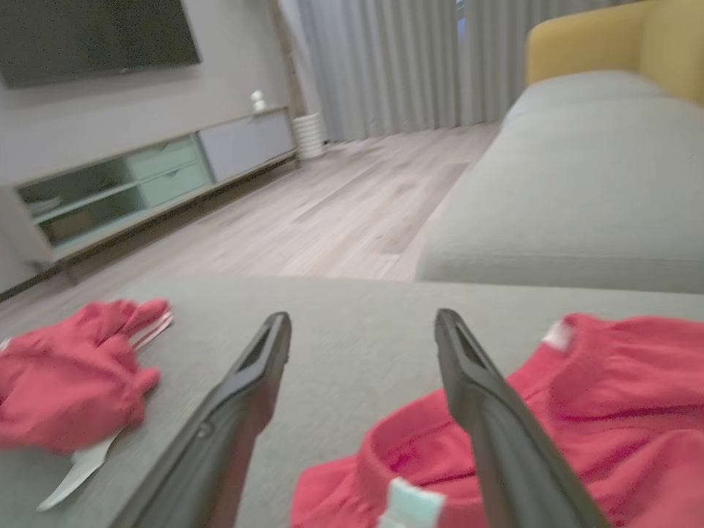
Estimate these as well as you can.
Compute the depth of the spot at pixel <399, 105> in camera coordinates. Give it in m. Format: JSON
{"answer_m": 3.52}
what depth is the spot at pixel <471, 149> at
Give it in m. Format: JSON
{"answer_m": 2.44}
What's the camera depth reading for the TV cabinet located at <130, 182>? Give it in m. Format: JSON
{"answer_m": 1.92}
